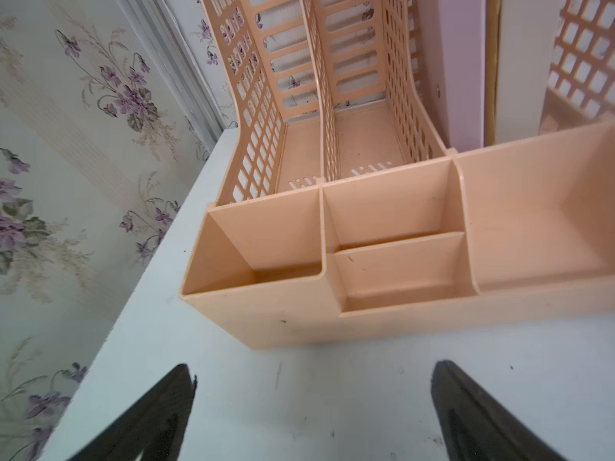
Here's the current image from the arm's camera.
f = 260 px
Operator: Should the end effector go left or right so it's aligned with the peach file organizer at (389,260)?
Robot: Right, judging by the image.
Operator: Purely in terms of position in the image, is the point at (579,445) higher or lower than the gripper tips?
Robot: In the image, the point at (579,445) appears lower than the gripper tips.
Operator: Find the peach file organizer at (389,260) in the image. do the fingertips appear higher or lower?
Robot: In the image, the fingertips appear lower than the peach file organizer at (389,260).
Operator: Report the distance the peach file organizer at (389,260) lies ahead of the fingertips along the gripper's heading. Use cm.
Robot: Around 7.9 centimetres forward.
